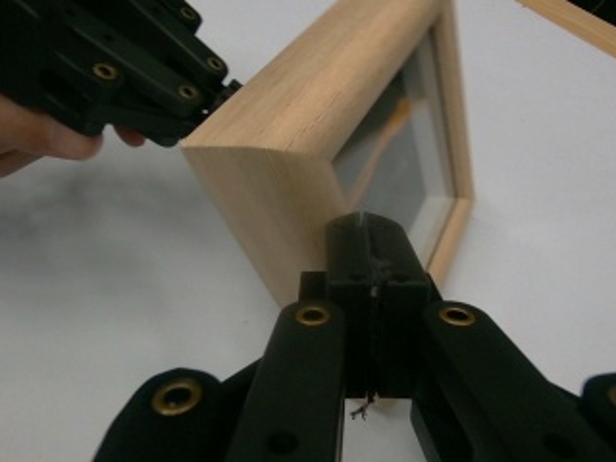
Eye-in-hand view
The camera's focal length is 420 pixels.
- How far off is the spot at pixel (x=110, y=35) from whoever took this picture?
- 116 millimetres
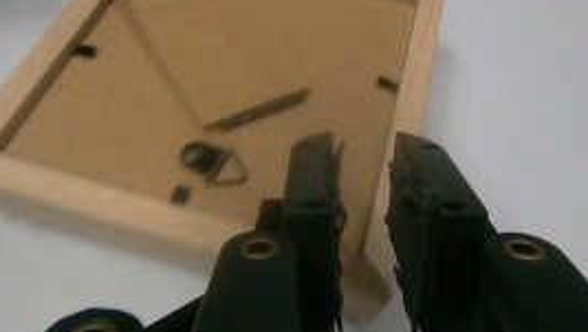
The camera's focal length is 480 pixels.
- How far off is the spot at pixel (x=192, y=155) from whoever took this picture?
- 135 millimetres
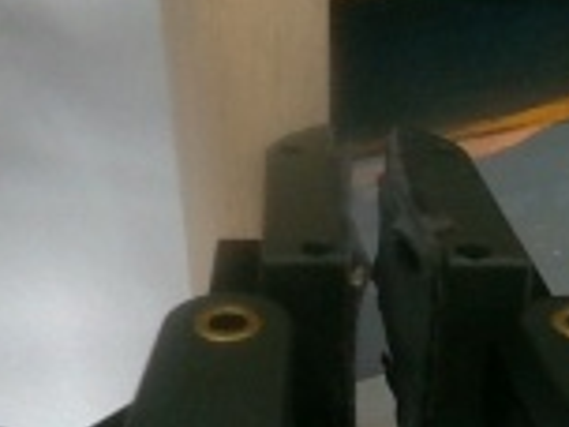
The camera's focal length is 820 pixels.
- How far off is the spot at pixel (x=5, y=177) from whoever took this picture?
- 203 millimetres
